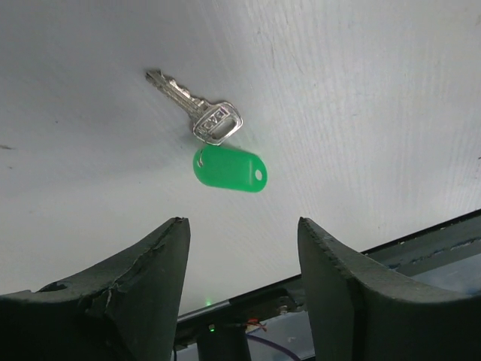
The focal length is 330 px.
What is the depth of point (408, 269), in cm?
41.9
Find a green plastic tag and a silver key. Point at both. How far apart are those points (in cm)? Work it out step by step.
Green plastic tag: pixel (228, 168), depth ~ 17.5 cm
Silver key: pixel (216, 118), depth ~ 16.3 cm
Gap across the image ~ 2.5 cm
Depth gap = 17.5 - 16.3 = 1.2 cm
Total distance = sqrt(gap across the image**2 + depth gap**2) = sqrt(2.5**2 + 1.2**2) = 2.8 cm
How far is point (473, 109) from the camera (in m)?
0.20
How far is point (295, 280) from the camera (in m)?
0.37
